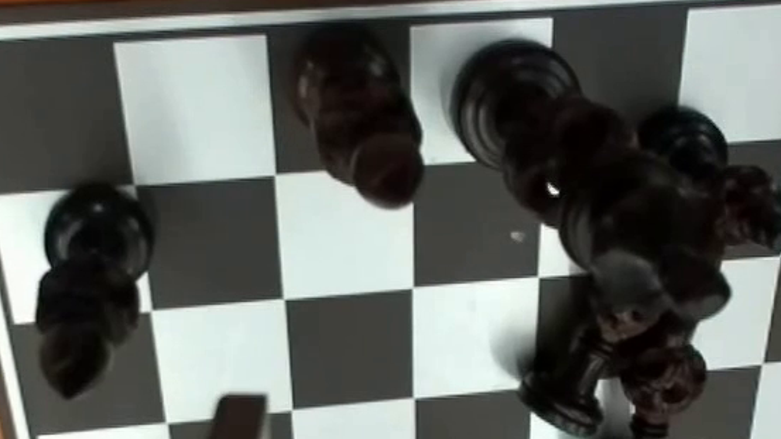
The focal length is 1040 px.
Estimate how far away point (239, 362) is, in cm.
32.0
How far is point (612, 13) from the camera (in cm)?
28.9
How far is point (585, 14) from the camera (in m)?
0.287
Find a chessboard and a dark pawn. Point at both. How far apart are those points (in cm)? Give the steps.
Chessboard: pixel (329, 304), depth ≈ 31.5 cm
Dark pawn: pixel (355, 109), depth ≈ 23.4 cm
Gap across the image ≈ 4.3 cm
Depth gap = 31.5 - 23.4 = 8.1 cm
Distance = sqrt(gap across the image^2 + depth gap^2) = sqrt(4.3^2 + 8.1^2) = 9.2 cm
